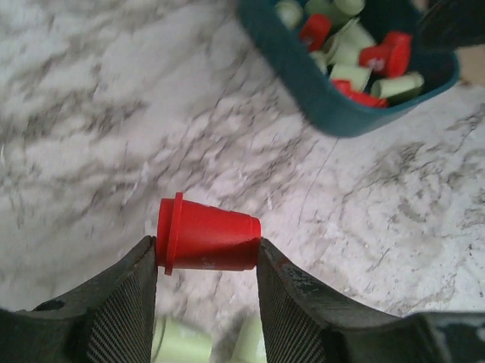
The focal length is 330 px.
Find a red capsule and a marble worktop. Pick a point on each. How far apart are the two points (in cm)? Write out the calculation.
Red capsule: pixel (209, 244), depth ≈ 13.6 cm
Marble worktop: pixel (69, 127), depth ≈ 31.4 cm
Difference in the image plane ≈ 16.2 cm
Depth difference = 31.4 - 13.6 = 17.8 cm
Straight-line distance = √(difference in the image plane² + depth difference²) = √(16.2² + 17.8²) = 24.1 cm
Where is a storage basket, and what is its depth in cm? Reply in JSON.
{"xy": [315, 93], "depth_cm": 31.9}
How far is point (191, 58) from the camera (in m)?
0.368
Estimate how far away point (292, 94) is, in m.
0.362
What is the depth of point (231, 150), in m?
0.331
